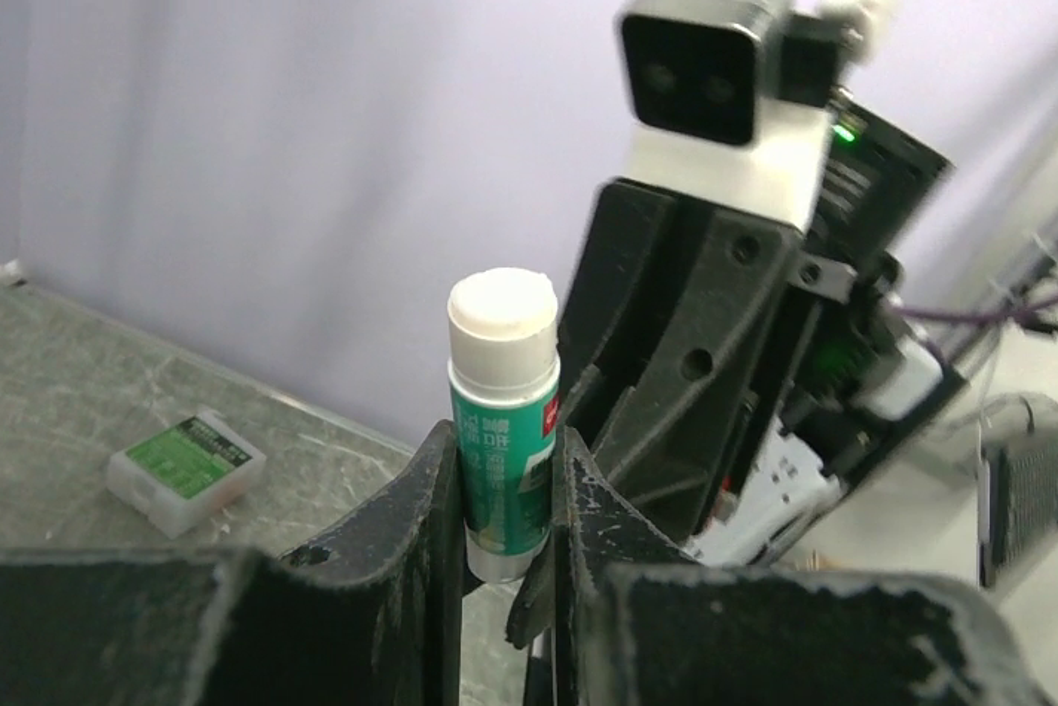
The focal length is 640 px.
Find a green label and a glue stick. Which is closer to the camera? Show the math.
Green label: at (187, 457), depth ≈ 59.4 cm
Glue stick: at (502, 303), depth ≈ 9.9 cm
Depths: 9.9 < 59.4
Closer to the camera: glue stick
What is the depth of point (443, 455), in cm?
11.7
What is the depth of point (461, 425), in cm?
11.5
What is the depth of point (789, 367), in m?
0.20
